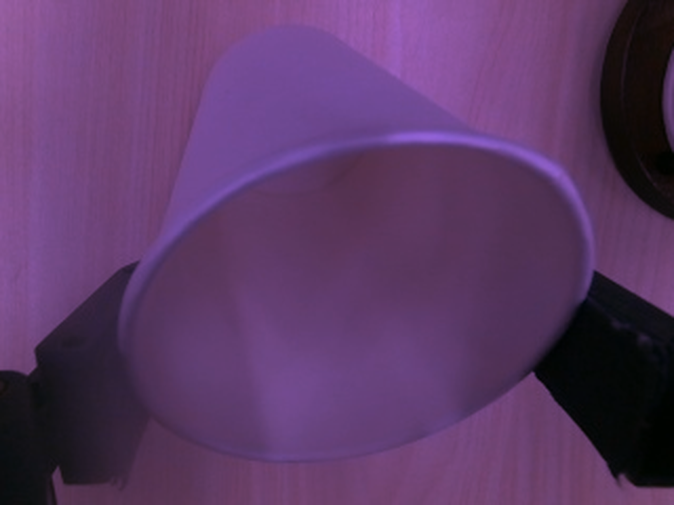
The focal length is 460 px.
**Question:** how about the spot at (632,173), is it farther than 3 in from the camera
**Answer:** Yes

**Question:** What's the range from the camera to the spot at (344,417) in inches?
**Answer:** Roughly 3.7 in.

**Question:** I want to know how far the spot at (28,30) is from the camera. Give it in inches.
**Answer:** It's about 5.6 in away.

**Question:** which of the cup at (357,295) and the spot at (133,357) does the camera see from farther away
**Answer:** The cup at (357,295) lies farther out.

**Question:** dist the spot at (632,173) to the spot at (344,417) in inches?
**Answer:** Estimated: 5.8 in.

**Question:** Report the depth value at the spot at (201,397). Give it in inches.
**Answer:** The camera is 3.2 in from the spot at (201,397).

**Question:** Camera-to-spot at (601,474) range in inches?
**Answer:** It's roughly 7.6 in from the lens.

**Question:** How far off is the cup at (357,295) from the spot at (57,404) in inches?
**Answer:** Roughly 2.7 in in a straight line.

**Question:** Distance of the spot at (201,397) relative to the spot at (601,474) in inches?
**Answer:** The distance is about 7.3 in.

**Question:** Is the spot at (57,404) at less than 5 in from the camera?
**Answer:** Yes

